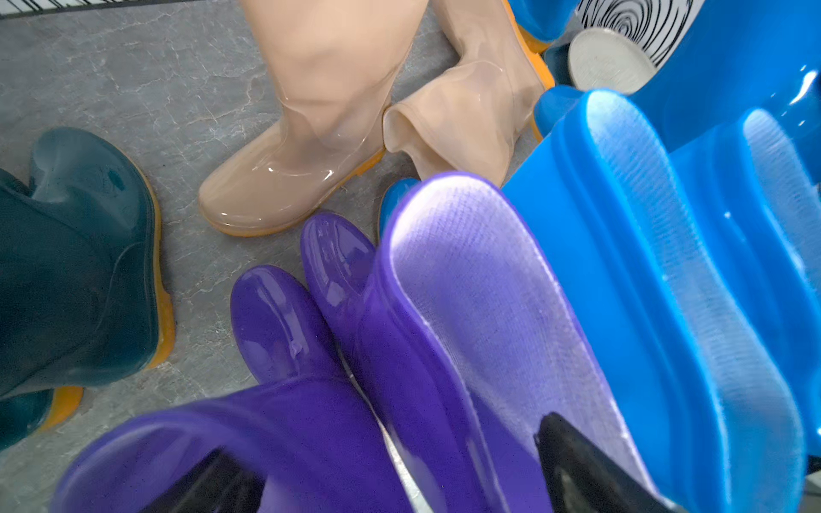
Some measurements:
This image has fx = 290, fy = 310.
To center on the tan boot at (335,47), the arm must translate left.
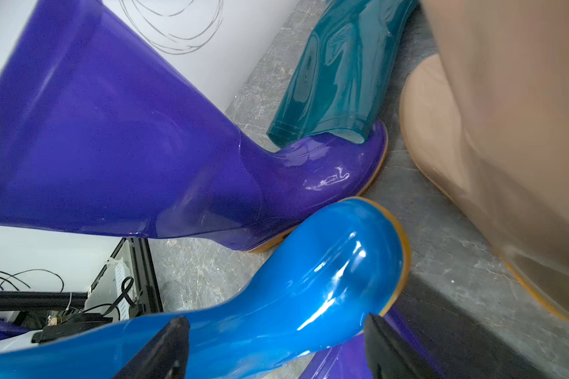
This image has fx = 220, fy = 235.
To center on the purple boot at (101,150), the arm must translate left.
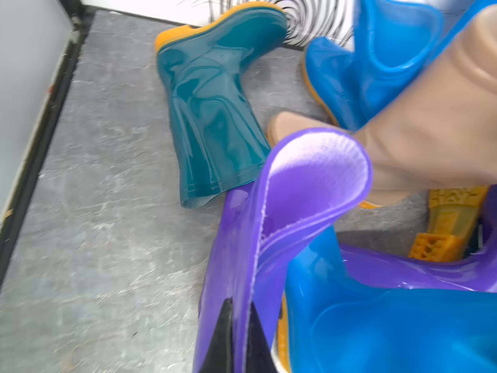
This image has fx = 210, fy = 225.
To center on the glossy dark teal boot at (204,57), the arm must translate left.
